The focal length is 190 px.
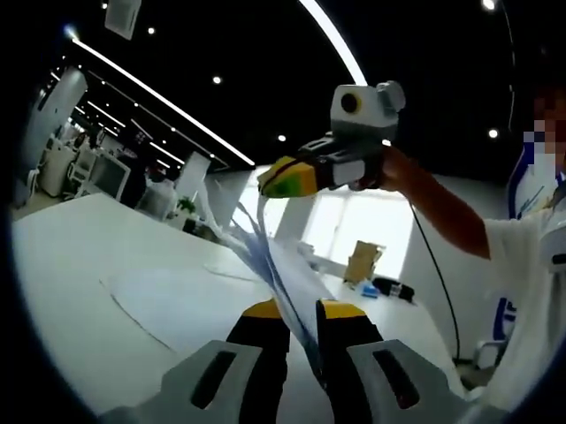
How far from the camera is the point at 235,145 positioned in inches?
179.52

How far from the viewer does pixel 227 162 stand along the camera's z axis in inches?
216.64

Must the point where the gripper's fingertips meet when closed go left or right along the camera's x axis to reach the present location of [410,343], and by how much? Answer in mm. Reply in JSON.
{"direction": "right", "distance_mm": 254}

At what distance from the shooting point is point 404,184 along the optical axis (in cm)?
22.4

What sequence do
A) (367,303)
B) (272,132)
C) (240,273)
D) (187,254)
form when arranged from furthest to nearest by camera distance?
(272,132) > (367,303) > (240,273) > (187,254)

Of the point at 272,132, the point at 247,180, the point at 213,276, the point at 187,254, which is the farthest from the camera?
the point at 247,180

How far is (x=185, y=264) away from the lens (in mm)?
369

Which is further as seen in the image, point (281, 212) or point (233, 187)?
point (233, 187)

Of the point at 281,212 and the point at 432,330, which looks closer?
the point at 432,330

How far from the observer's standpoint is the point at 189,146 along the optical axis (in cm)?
503.7

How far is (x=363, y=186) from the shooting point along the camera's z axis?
241mm

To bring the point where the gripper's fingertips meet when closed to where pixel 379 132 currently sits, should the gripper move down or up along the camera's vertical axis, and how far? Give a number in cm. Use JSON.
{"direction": "up", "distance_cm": 14.1}

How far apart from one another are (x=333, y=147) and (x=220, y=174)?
6.887 meters

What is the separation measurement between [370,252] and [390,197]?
134.5 centimetres

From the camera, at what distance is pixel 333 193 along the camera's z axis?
10.657 feet

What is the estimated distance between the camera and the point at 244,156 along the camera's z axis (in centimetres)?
419.9

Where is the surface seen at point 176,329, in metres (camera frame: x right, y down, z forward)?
(-0.130, 0.122, 0.134)

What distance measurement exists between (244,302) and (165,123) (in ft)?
18.675

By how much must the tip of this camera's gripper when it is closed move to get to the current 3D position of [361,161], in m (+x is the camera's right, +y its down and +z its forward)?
(0.064, -0.102, 0.052)

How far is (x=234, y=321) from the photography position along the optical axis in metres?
0.223

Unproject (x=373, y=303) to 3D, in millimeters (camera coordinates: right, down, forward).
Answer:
(368, 452, 798)

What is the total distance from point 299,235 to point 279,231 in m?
0.491

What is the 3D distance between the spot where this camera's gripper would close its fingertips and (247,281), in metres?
0.423

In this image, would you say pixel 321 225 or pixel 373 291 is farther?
pixel 321 225

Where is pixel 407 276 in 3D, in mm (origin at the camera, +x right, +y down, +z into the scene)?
(1400, 838, 2036)

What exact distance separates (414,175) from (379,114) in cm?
9.9
